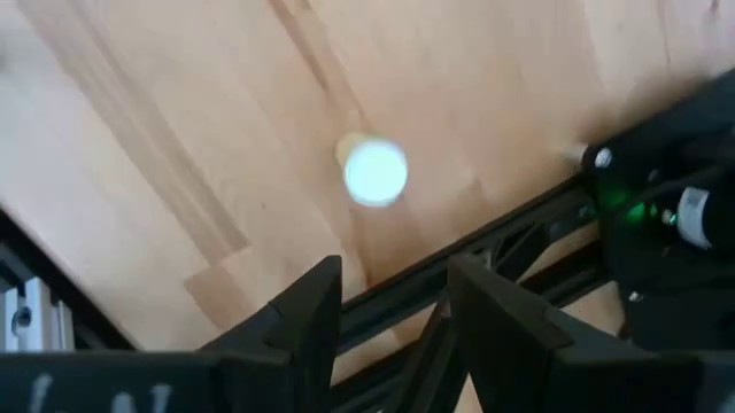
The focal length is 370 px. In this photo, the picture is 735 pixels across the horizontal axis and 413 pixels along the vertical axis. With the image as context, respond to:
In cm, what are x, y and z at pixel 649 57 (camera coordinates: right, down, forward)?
(17.1, -9.2, 22.5)

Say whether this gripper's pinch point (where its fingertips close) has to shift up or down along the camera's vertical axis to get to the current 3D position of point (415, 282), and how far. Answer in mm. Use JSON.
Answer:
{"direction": "down", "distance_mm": 27}

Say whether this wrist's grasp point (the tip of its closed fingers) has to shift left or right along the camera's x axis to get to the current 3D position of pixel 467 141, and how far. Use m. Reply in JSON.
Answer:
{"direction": "right", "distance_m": 0.048}

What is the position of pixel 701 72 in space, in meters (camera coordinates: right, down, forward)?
(0.211, -0.086, 0.234)

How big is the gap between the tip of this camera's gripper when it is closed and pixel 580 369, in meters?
0.060

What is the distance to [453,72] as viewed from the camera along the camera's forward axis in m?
0.207

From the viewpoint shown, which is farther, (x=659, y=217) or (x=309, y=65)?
(x=659, y=217)

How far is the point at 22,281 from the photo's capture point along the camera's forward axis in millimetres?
197

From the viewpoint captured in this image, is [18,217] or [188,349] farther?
[188,349]

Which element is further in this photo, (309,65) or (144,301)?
(144,301)

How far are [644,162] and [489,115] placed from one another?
96 mm

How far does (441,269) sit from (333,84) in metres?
0.125

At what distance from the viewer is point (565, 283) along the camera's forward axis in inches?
9.41

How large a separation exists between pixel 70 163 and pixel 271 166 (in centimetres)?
10.0

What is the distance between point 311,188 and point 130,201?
0.316 feet

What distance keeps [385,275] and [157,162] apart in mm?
145

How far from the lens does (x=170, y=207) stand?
20.1 cm

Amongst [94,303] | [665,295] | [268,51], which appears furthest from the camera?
[665,295]

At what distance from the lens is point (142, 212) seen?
199mm

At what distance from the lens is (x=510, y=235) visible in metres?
0.223

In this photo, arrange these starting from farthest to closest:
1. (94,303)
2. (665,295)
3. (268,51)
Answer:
1. (665,295)
2. (94,303)
3. (268,51)

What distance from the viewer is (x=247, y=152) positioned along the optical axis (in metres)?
0.200

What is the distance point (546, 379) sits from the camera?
0.063m

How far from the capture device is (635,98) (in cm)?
23.1

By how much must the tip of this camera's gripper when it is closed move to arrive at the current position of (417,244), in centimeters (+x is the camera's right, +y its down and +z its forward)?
(2.0, 0.5, 12.4)

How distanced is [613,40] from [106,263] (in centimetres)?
31.9

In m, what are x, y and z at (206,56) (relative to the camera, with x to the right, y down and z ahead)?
(-0.081, -0.075, 0.183)
